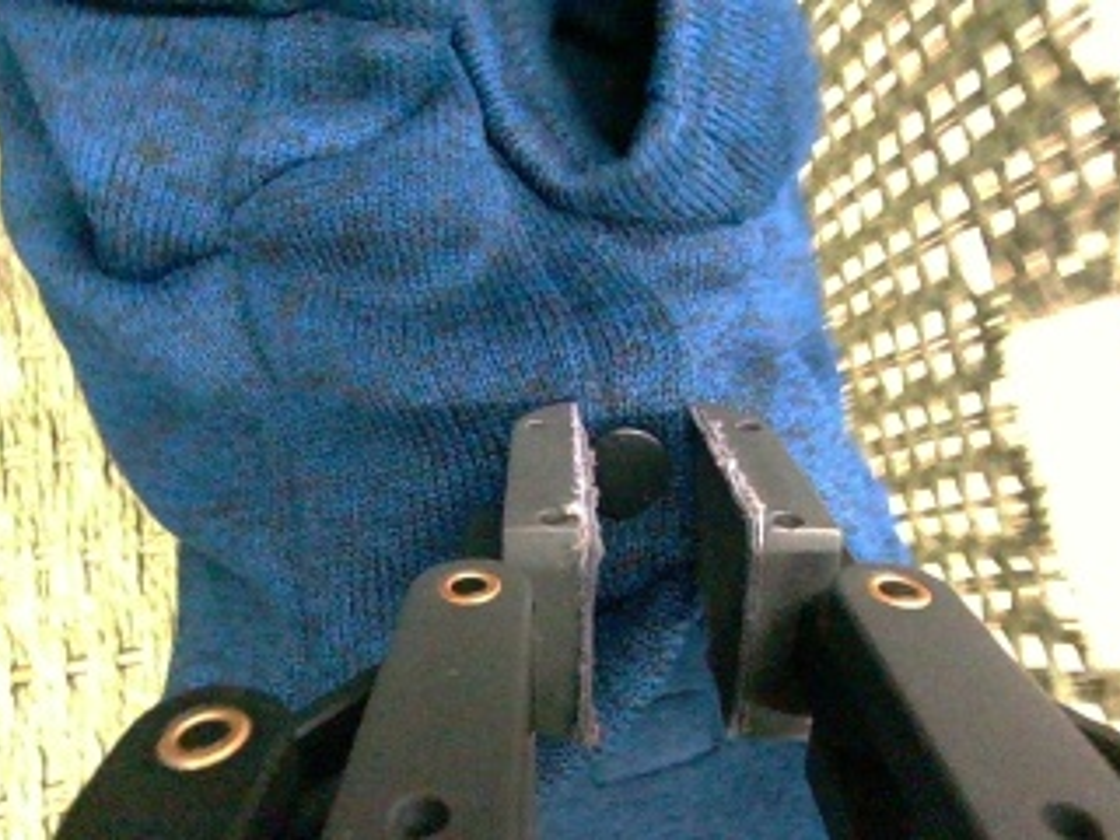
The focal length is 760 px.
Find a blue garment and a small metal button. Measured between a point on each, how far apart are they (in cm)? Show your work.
Blue garment: at (397, 218), depth ≈ 9.2 cm
Small metal button: at (635, 467), depth ≈ 10.2 cm
Offset in the image plane ≈ 4.3 cm
Depth offset = 10.2 - 9.2 = 1.0 cm
Total distance = sqrt(offset in the image plane^2 + depth offset^2) = sqrt(4.3^2 + 1.0^2) = 4.4 cm
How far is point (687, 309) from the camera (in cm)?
9.9
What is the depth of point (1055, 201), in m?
0.173
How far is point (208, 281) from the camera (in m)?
0.093
